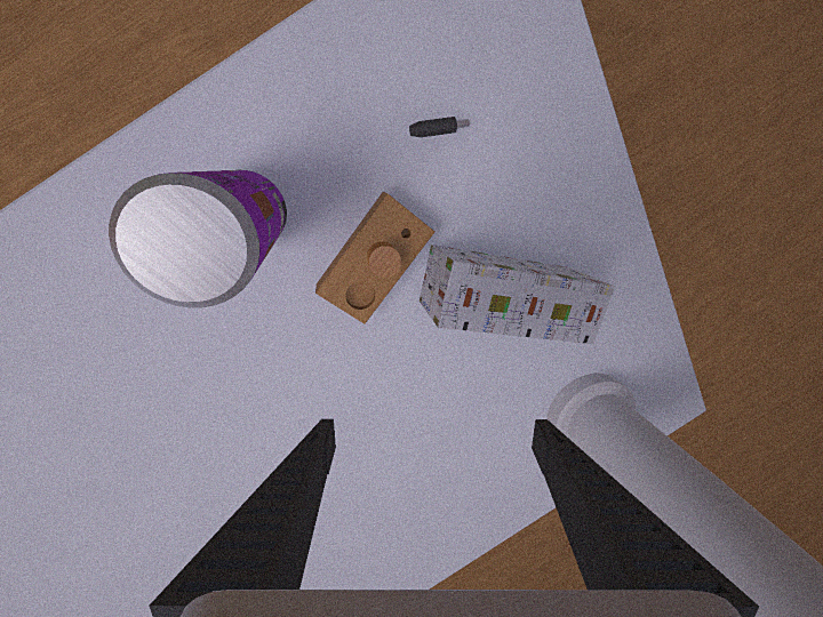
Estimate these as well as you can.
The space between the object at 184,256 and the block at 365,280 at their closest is 4.1 cm.
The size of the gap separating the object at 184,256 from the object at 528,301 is 11.0 cm.
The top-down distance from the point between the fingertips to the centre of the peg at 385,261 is 4.3 cm.
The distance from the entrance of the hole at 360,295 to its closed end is 0.6 cm.
